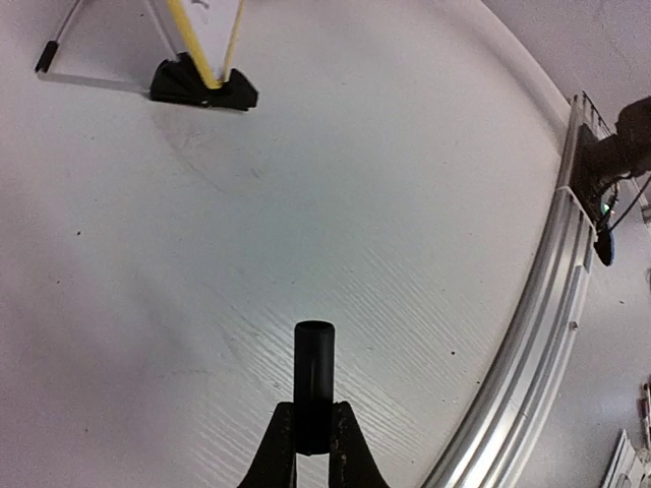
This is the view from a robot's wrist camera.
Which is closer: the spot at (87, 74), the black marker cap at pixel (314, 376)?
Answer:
black marker cap at pixel (314, 376)
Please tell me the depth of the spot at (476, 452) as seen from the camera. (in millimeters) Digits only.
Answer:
223
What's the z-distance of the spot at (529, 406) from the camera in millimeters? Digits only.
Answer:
254
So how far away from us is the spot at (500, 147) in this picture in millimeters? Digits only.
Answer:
343
